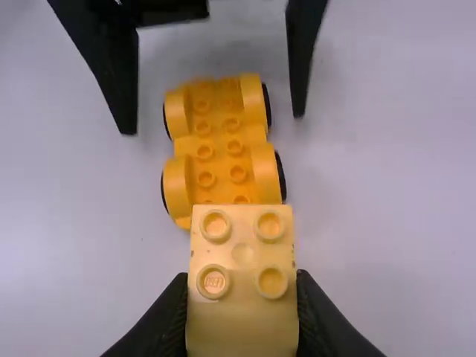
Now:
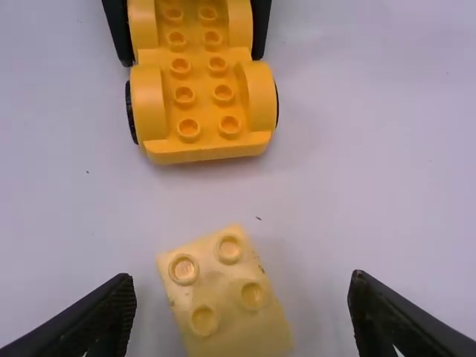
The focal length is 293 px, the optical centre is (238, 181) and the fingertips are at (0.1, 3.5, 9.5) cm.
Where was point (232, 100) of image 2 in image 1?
[244, 179]
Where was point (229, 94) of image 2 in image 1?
[242, 174]
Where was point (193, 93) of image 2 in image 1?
[212, 176]
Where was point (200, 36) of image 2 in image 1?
[223, 121]
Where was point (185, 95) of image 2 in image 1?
[207, 178]
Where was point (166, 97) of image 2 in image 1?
[192, 180]
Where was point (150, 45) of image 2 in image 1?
[184, 134]
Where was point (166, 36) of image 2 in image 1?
[195, 126]
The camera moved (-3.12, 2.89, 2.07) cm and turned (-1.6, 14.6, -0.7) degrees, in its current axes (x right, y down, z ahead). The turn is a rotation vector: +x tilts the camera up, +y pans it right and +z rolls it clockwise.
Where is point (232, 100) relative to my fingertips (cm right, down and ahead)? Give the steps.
In image 1: (244, 179)
Lens distortion: small
Corrected for the turn = (244, 179) rotated by (1.6, -14.6, 0.7) degrees = (168, 170)
Parallax in y = 170 − 100 = 70 px
Pixels from centre = 170 − 181 = -11 px
Depth = (focal length × move down − pixels from centre × move ahead) ÷ parallax = (293 × 2.89 − (-11) × 2.07) ÷ 70 = (846.77 − (-22.77)) ÷ 70 = 869.54 ÷ 70 = 12.4 cm
Right of the camera = (x − centre x) × depth ÷ focal length = (232 − 238) × 12.4 ÷ 293 = -0.3 cm
Down from the camera = (y − centre y) × depth ÷ focal length = (100 − 181) × 12.4 ÷ 293 = -3.4 cm
From the fingertips = (right, down, depth) − fingertips = (-0.3, -3.4, 12.4) − (0.1, 3.5, 9.5) = (-0.4, -6.9, 2.9) cm
Would closing now pinch that exact spot? no
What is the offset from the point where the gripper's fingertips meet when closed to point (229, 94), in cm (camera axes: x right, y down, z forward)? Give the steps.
In image 1: (242, 174)
Lens distortion: small
Corrected for the turn = (242, 174) rotated by (1.6, -14.6, 0.7) degrees = (166, 165)
Parallax in y = 165 − 94 = 71 px
Pixels from centre = 165 − 181 = -16 px
Depth = (focal length × move down − pixels from centre × move ahead) ÷ parallax = (293 × 2.89 − (-16) × 2.07) ÷ 71 = (846.77 − (-33.12)) ÷ 71 = 879.89 ÷ 71 = 12.4 cm
Right of the camera = (x − centre x) × depth ÷ focal length = (229 − 238) × 12.4 ÷ 293 = -0.4 cm
Down from the camera = (y − centre y) × depth ÷ focal length = (94 − 181) × 12.4 ÷ 293 = -3.7 cm
From the fingertips = (right, down, depth) − fingertips = (-0.4, -3.7, 12.4) − (0.1, 3.5, 9.5) = (-0.5, -7.2, 2.9) cm
Would closing now pinch that exact spot? no
